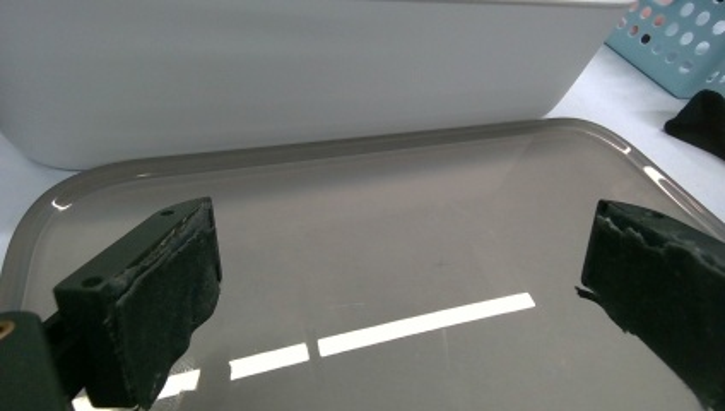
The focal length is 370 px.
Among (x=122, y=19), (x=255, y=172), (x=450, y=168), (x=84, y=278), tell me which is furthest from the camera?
(x=450, y=168)

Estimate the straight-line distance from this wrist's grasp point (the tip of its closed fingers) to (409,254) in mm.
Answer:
49

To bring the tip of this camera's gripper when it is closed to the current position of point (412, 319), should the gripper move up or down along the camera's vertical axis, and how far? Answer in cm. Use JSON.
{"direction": "down", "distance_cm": 4.0}

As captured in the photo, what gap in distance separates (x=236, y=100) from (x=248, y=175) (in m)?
0.03

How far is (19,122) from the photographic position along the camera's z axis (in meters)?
0.13

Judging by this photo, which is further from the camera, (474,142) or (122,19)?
(474,142)

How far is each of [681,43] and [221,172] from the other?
0.37 metres

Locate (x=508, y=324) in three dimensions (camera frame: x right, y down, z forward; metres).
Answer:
(0.057, 0.046, 0.144)

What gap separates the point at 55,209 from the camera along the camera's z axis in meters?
0.14

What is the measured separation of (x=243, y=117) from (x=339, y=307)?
0.288ft

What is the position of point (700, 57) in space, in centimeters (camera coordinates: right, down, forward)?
(26.3, -11.5, 28.8)

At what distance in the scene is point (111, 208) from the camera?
0.475 ft

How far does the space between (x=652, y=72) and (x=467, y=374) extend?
1.113 feet

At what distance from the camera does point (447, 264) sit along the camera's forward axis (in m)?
0.16

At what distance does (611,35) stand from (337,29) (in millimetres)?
341

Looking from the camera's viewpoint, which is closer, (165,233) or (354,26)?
(165,233)

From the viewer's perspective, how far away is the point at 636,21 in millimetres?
329

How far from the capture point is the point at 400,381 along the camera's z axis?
123 mm

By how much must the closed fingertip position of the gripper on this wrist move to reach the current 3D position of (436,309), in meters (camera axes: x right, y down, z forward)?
(0.019, 0.038, 0.031)

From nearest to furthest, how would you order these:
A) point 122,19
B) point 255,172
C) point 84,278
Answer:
point 84,278 < point 122,19 < point 255,172

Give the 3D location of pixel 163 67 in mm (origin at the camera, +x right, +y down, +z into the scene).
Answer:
(-70, -48, 129)

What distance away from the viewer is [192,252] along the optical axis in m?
0.08

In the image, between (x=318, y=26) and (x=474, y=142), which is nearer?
(x=318, y=26)

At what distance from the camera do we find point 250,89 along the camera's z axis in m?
0.15

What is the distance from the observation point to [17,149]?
14.7cm

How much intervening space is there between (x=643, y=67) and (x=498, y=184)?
24.9 cm

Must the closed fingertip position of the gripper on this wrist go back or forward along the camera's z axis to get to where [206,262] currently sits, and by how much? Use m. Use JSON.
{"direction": "back", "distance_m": 0.028}
